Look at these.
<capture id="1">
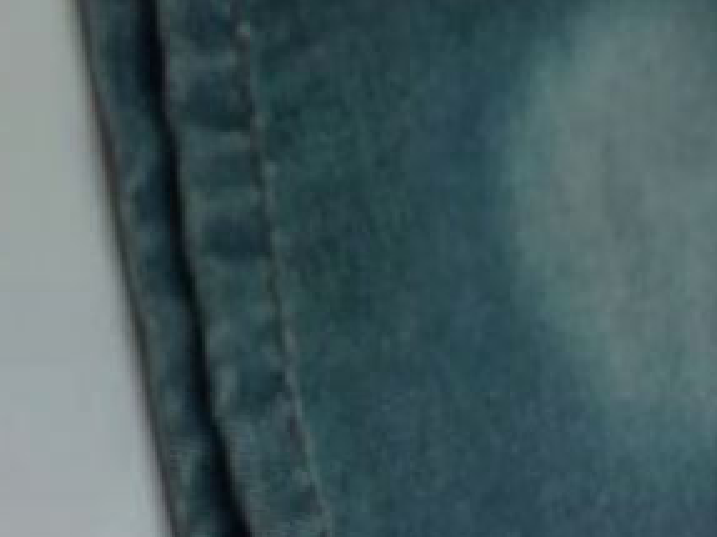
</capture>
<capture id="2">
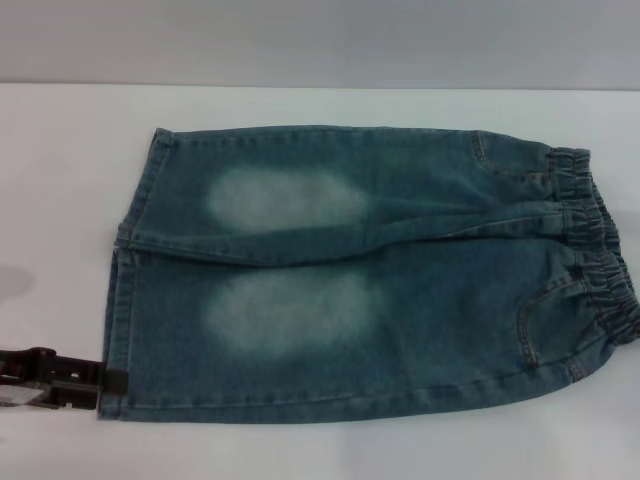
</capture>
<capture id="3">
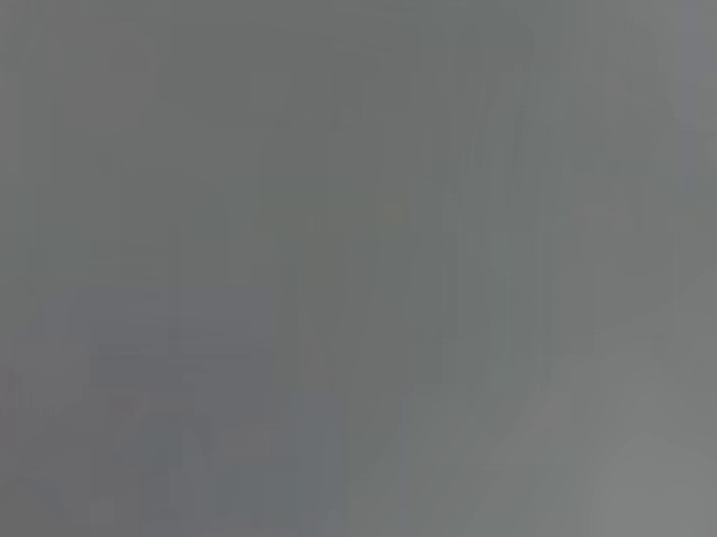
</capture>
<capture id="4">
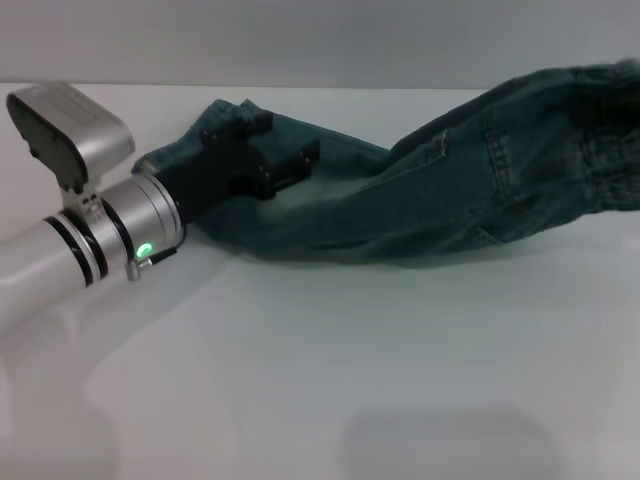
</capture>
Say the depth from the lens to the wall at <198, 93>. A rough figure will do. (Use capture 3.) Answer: Approx. 383 millimeters.
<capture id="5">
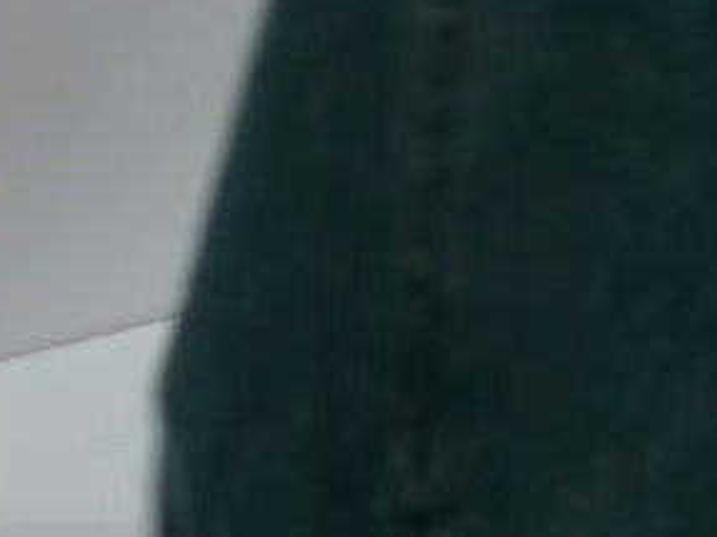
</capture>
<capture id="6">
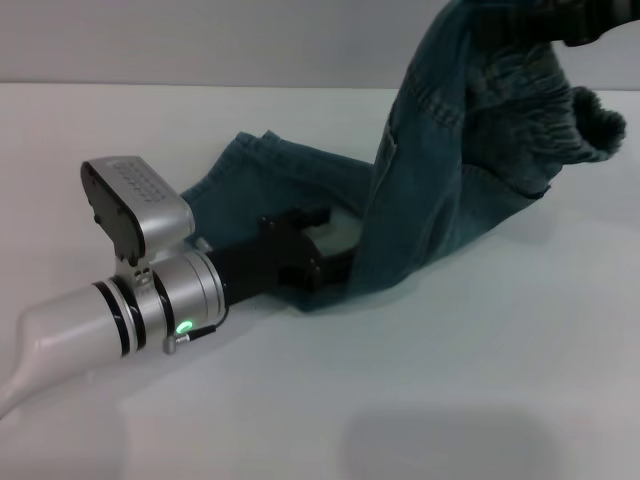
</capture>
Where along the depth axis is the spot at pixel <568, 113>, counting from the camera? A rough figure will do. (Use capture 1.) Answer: Approx. 289 millimeters.
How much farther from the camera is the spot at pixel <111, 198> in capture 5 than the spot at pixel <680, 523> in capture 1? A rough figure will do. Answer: 194 millimeters.
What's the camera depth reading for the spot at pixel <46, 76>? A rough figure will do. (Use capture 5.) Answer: Approx. 453 millimeters.
